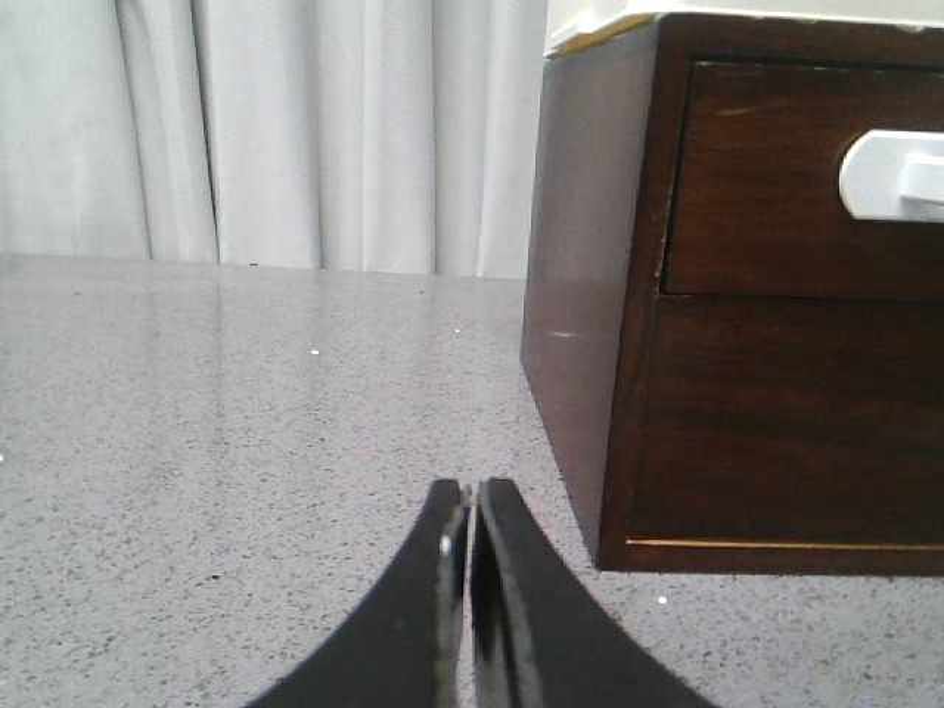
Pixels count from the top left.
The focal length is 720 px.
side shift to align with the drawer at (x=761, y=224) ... right: 4.1 inches
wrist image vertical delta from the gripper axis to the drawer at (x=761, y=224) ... up: 0.6 inches
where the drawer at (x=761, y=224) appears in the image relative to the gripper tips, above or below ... above
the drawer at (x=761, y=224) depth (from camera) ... 10.2 inches
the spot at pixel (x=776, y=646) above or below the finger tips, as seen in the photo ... below
